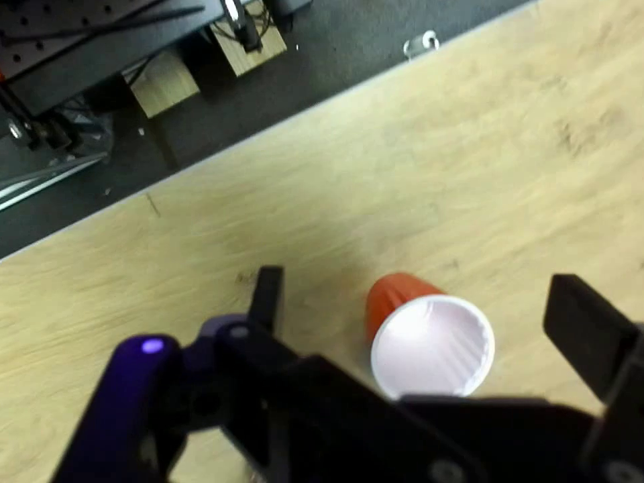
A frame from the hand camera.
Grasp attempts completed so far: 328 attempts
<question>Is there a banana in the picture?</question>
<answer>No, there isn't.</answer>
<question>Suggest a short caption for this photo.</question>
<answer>Gripper above a tipped cup</answer>
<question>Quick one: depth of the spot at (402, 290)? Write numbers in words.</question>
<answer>Forty-three centimetres</answer>
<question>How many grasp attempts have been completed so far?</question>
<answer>So far, 328 attempts have been completed.</answer>
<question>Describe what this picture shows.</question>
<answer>A red cup with a white inside lies on its side on a light wooden surface, with dark gripper parts in the foreground and a dark area with equipment at the upper left.</answer>
